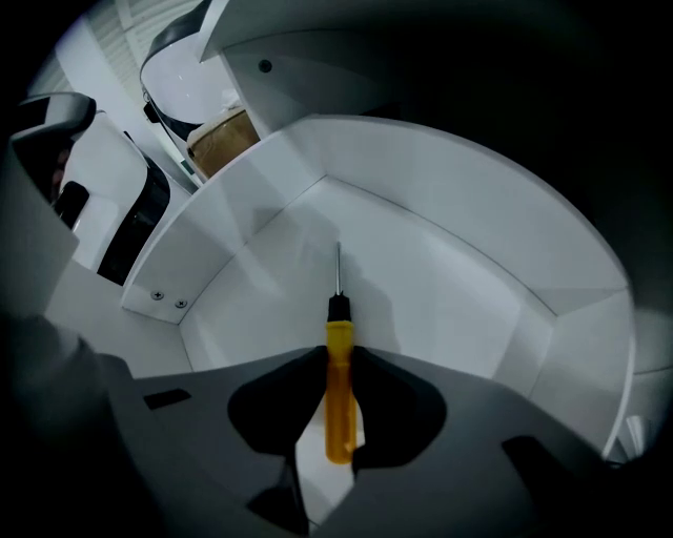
Distance of the spot at [277, 261] from the lens?
15.3 centimetres
Estimate how far from the lens the spot at [255, 355] is.
11.7 centimetres
Please tell me the depth of the spot at [282, 143] as seen from the camera.
13.5 centimetres
Compute the depth of the spot at [357, 149] in camera coordinates.
13.4 centimetres
Work out how far the spot at [201, 229] is from the camera's viewpoint.
12.4 centimetres
If I'm looking through this camera, how far away is the spot at [252, 199]?
14.9 centimetres
The spot at [405, 233] — depth?
14.2 centimetres
